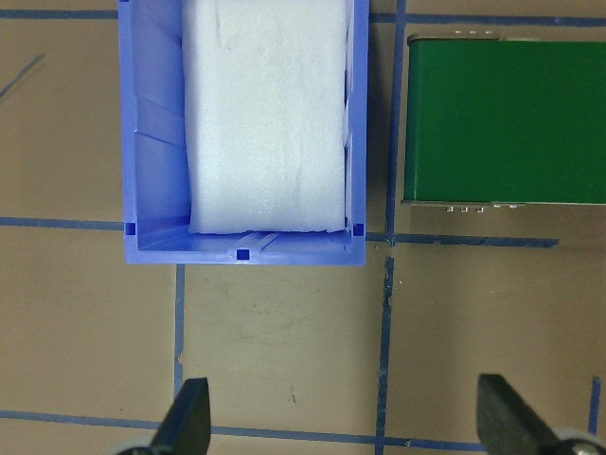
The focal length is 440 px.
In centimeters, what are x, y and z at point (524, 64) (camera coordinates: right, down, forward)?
(20.0, -15.0, 40.1)

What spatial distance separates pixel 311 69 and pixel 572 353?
0.423 m

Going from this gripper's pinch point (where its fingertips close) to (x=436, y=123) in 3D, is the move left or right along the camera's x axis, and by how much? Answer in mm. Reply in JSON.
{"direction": "right", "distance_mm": 109}

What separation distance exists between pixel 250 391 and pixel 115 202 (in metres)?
0.269

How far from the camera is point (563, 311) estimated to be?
488 mm

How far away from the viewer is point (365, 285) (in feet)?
1.632

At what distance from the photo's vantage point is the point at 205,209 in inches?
18.22

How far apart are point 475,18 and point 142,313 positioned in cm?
49.7

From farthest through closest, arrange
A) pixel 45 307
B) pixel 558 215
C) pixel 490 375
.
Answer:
pixel 45 307
pixel 558 215
pixel 490 375

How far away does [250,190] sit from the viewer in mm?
460

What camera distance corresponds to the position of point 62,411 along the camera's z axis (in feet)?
1.739

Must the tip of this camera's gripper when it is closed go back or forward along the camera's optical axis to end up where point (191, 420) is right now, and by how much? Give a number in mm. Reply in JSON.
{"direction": "back", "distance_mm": 36}

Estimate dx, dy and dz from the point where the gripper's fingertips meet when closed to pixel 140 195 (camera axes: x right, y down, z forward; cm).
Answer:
(-15.3, -8.6, 21.3)

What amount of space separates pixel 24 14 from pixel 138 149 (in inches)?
11.09

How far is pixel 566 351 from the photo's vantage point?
19.33 inches

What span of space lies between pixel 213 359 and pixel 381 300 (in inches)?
8.15

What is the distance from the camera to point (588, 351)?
490 mm

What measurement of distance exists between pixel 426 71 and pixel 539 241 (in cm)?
22.9

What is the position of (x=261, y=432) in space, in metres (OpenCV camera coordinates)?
(-0.052, 0.240, 0.518)

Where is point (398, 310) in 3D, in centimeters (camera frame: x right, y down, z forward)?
(10.5, 9.2, 49.8)

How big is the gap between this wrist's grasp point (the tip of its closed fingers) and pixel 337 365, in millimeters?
361

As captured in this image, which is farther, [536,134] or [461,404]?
[461,404]

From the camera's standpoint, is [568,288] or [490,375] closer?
[490,375]

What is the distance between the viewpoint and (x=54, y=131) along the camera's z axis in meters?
0.504

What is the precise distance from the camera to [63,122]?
50.3 centimetres

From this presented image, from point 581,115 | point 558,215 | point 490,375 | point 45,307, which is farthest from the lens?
point 45,307
